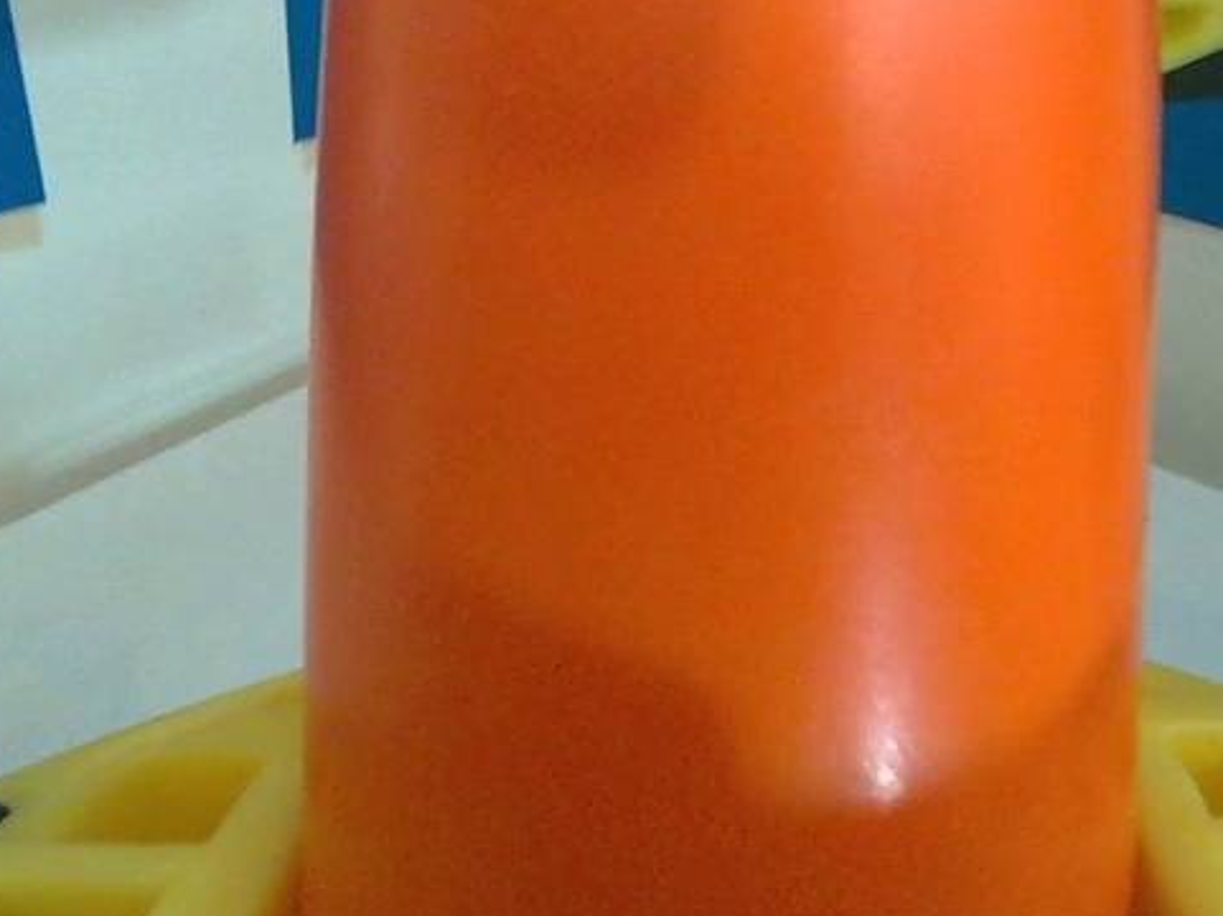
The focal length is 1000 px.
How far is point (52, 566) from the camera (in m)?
0.400
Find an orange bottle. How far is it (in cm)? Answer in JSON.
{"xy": [741, 125], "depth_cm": 4.5}
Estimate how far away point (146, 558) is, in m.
0.410
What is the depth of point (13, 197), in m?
0.397
